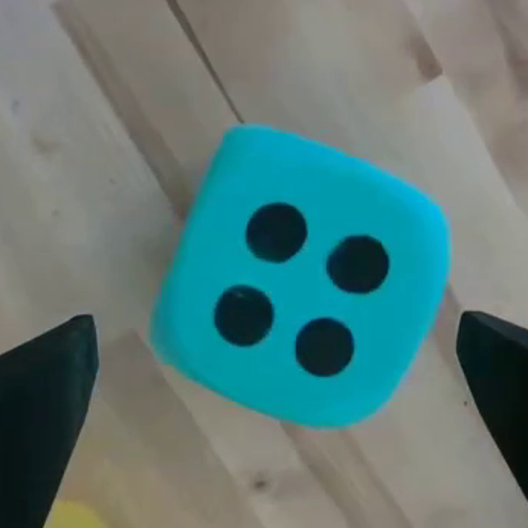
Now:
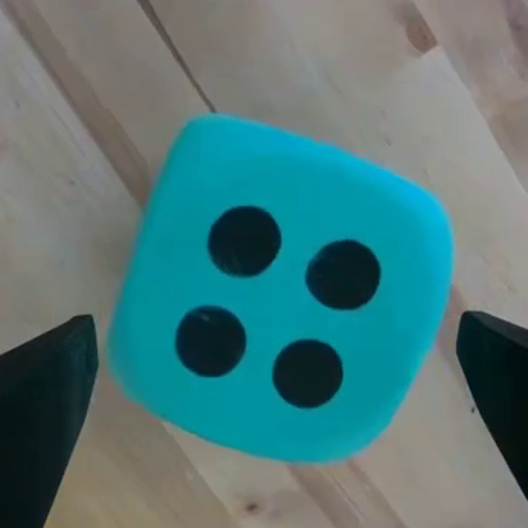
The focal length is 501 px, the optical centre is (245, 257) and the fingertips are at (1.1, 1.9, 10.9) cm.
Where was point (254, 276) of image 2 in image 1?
[282, 262]
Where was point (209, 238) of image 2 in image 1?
[247, 229]
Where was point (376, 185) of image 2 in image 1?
[388, 189]
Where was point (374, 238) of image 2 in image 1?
[385, 234]
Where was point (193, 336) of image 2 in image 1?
[229, 310]
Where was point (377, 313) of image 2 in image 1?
[385, 297]
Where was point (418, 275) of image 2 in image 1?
[421, 267]
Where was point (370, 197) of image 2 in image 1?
[382, 199]
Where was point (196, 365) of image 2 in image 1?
[230, 335]
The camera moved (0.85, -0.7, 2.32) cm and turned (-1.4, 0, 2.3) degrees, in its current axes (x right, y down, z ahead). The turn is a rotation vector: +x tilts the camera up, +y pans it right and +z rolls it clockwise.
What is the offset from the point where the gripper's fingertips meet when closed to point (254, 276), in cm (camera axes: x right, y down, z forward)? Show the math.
Match in image 1: (282, 262)
Lens distortion: small
Without the rotation = (282, 262) rotated by (1.4, 0, -2.3) degrees = (282, 248)
Shift in x = 282 − 254 = 28 px
Pixels from centre = 282 − 245 = 37 px
Depth = (focal length × move right − pixels from centre × move ahead) / shift = (501 × 0.85 − 37 × 2.32) / 28 = (425.85 − 85.84) / 28 = 340.01 / 28 = 12.1 cm
Right of the camera = (x − centre x) × depth / focal length = (254 − 245) × 12.1 / 501 = 0.2 cm
Down from the camera = (y − centre y) × depth / focal length = (276 − 257) × 12.1 / 501 = 0.5 cm
Offset = (right, down, depth) − fingertips = (0.2, 0.5, 12.1) − (1.1, 1.9, 10.9) = (-0.9, -1.4, 1.2) cm
Between the fingers? no
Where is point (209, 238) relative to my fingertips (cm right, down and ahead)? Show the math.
Match in image 1: (247, 229)
Lens distortion: small
Without the rotation = (247, 229) rotated by (1.4, 0, -2.3) degrees = (246, 217)
Shift in x = 246 − 209 = 37 px
Pixels from centre = 246 − 245 = 1 px
Depth = (focal length × move right − pixels from centre × move ahead) / shift = (501 × 0.85 − 1 × 2.32) / 37 = (425.85 − 2.32) / 37 = 423.53 / 37 = 11.4 cm
Right of the camera = (x − centre x) × depth / focal length = (209 − 245) × 11.4 / 501 = -0.8 cm
Down from the camera = (y − centre y) × depth / focal length = (238 − 257) × 11.4 / 501 = -0.4 cm
Offset = (right, down, depth) − fingertips = (-0.8, -0.4, 11.4) − (1.1, 1.9, 10.9) = (-1.9, -2.3, 0.5) cm
Between the fingers? no
